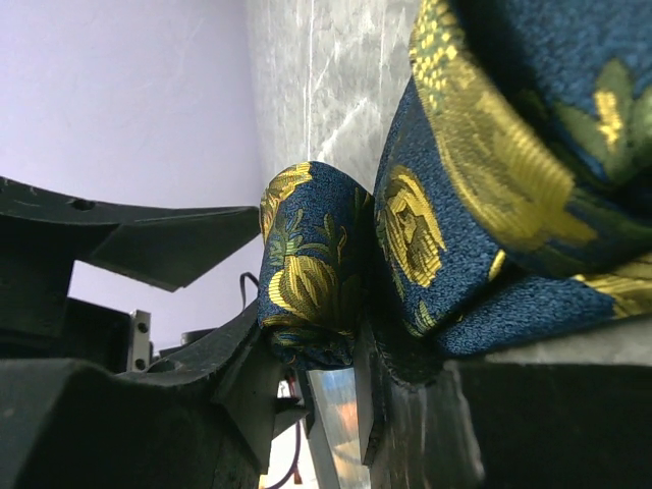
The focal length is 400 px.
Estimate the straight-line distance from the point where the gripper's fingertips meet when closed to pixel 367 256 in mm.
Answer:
47

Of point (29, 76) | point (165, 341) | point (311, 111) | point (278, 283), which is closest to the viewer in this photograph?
point (278, 283)

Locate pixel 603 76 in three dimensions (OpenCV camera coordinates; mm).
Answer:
(27, -17, 40)

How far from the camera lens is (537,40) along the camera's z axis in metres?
0.044

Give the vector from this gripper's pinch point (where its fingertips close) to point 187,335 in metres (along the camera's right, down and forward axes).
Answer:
(-0.171, 0.094, 0.332)

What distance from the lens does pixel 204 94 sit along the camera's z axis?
1.894 feet

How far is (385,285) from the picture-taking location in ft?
0.330

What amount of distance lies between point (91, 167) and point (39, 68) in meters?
0.140

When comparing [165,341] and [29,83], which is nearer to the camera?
[29,83]

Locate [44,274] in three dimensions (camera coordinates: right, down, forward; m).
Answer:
(-0.125, 0.014, 0.171)

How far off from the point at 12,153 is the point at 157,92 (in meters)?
0.221

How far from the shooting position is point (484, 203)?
53 mm

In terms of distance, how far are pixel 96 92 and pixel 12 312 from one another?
49.5 centimetres

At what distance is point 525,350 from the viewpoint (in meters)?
0.071

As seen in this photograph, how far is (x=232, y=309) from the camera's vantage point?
77.9 cm

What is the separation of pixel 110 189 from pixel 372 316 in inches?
25.18

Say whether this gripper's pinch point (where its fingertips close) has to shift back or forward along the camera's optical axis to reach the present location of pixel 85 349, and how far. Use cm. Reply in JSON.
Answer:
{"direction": "forward", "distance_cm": 3.9}

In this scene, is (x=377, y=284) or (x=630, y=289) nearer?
(x=630, y=289)

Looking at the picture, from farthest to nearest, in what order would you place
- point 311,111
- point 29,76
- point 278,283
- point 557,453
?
1. point 29,76
2. point 311,111
3. point 278,283
4. point 557,453

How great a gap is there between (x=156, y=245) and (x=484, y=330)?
15.9 centimetres

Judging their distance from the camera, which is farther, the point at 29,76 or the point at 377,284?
the point at 29,76

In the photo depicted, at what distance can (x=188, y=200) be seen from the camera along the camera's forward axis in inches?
26.00

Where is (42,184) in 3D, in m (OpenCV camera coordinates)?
(-0.435, -0.086, 0.590)

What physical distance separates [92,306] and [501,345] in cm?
20.0

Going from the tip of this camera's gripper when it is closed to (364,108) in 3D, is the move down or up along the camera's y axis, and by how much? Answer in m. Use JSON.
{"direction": "up", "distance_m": 0.063}

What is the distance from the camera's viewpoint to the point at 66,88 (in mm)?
532

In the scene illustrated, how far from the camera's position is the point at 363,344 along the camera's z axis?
8.8 cm
